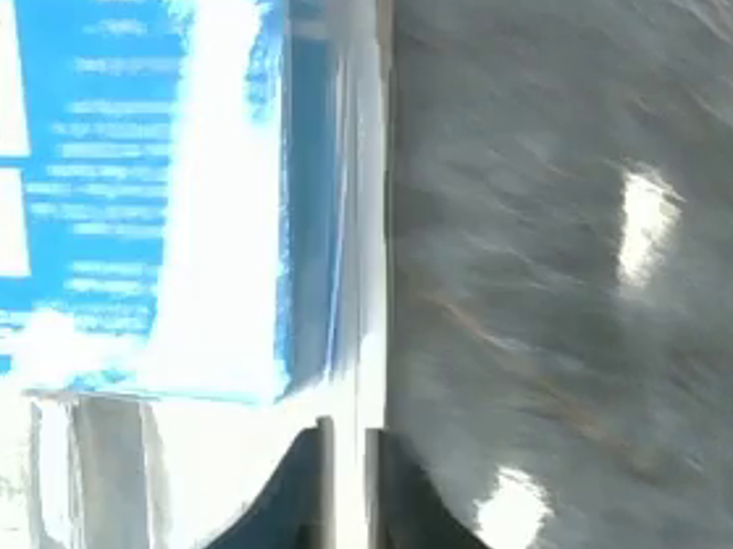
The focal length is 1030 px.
Estimate, in the real 3D scene, the distance from the spot at (576, 432) to the spot at (605, 3). (Unit: cm) Number only.
7.3

Distance of the spot at (621, 80) from camera < 30 cm? Write 1 for yes and 0 for no.
1

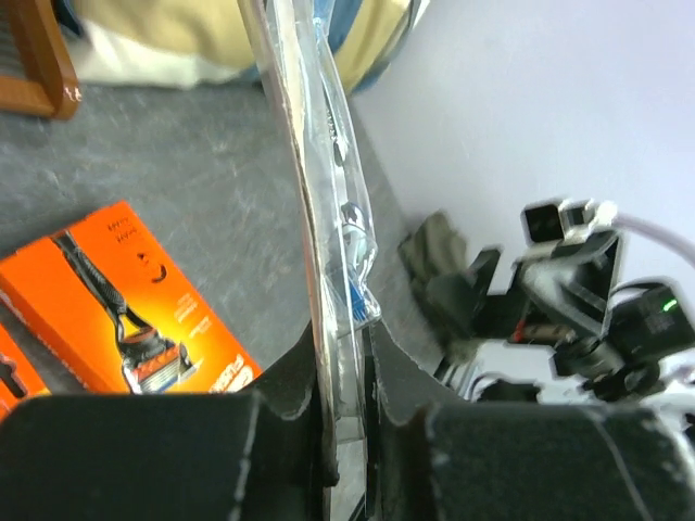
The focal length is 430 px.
Estimate, in the real 3D scene, the distance from the spot at (303, 99) to the spot at (527, 55). (Unit: cm) Number only.
84.0

Distance of the spot at (285, 365) from camera < 15 cm? Write 1 for yes and 0 for no.
1

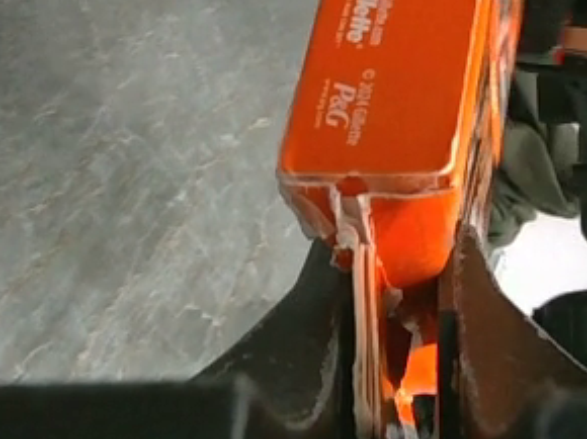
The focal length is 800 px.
Estimate, in the real 3D scene, the distance from the spot at (420, 134) to the spot at (383, 350). (Unit: cm) Number only.
3.5

Distance of the spot at (383, 350) from camera < 30 cm? Write 1 for yes and 0 for no.
1

